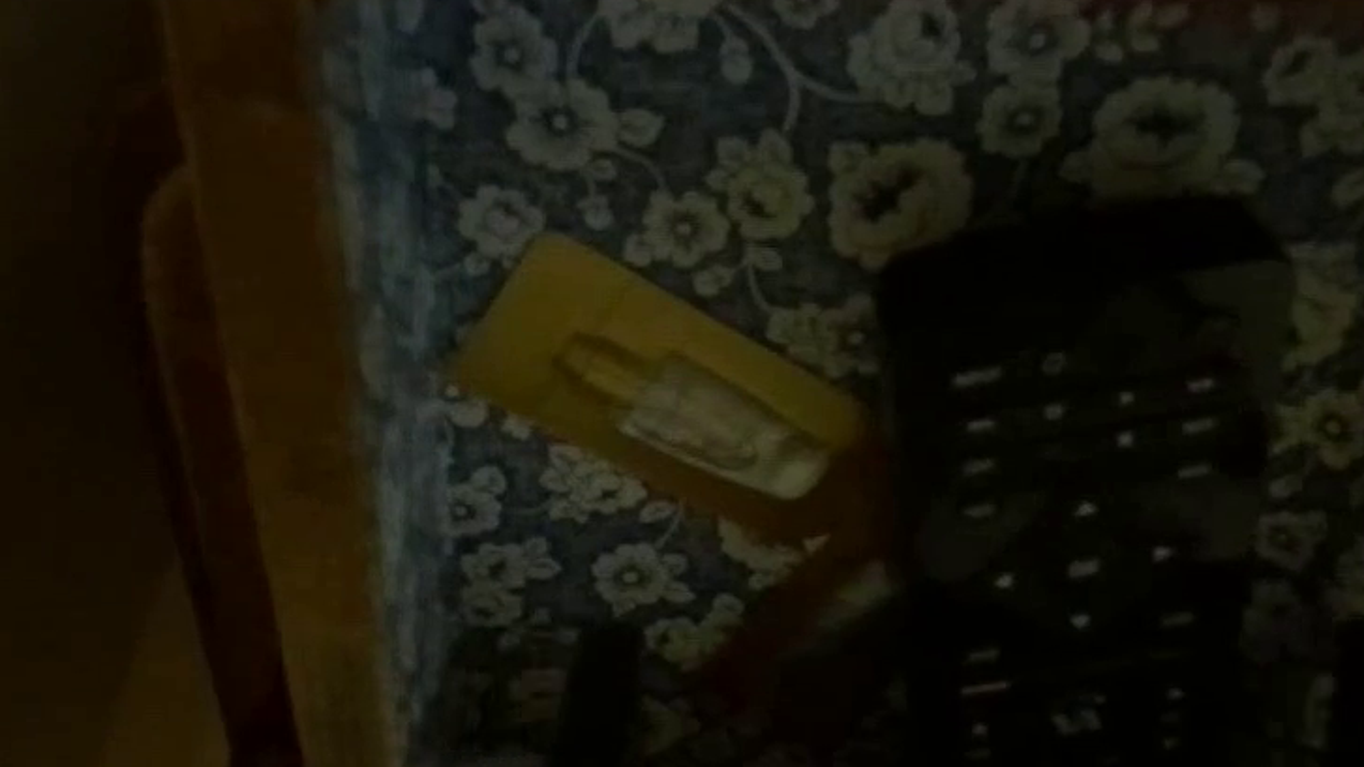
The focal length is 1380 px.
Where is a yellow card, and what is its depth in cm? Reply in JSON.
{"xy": [556, 321], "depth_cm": 20.0}
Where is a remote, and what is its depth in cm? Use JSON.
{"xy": [1081, 542], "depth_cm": 20.4}
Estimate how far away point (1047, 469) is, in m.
0.194
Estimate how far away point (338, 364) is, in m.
0.142
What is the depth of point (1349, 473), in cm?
21.9
